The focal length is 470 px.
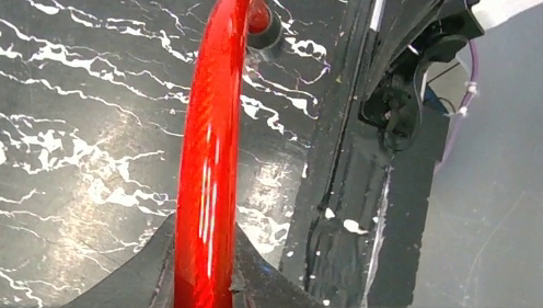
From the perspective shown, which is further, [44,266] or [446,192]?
[446,192]

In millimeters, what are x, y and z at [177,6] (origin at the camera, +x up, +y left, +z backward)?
(179, 114, -569)

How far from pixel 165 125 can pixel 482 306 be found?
0.413 metres

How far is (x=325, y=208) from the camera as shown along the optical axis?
1.800 feet

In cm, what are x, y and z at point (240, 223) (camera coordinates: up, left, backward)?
(-7.5, 3.5, -51.1)

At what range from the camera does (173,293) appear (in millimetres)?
92

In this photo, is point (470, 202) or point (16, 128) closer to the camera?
point (16, 128)

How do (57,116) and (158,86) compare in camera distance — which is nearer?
(57,116)

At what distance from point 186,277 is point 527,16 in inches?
30.26

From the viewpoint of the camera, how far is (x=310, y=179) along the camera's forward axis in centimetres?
55.2

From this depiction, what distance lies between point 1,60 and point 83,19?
0.103m

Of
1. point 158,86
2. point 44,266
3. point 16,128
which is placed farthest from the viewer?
point 158,86

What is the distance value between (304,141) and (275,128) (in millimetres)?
38

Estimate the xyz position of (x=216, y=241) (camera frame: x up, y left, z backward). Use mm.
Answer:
(-18, 11, -95)

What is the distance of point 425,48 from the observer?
0.542 meters

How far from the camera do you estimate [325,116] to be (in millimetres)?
583

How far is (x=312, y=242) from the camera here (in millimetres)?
531

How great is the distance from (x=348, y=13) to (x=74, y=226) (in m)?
0.433

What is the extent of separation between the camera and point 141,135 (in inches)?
19.96

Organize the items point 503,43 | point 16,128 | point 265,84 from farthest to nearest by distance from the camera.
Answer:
point 503,43 > point 265,84 > point 16,128

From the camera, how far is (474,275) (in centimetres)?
57.3

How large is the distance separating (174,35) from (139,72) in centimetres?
6.5

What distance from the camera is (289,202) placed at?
53.5 cm
